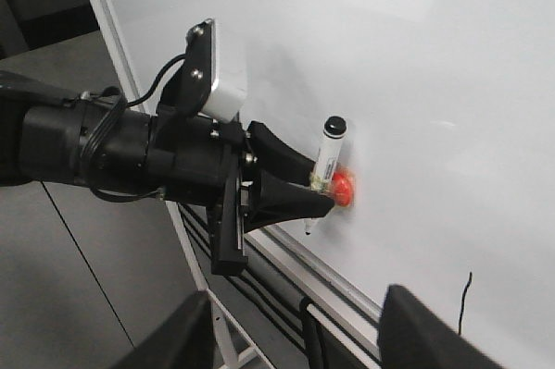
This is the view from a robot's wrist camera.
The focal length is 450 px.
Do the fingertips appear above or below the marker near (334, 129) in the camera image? below
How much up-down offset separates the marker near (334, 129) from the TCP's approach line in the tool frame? up: 0.9cm
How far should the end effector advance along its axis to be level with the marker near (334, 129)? about 19.5cm
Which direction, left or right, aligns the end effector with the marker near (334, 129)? right
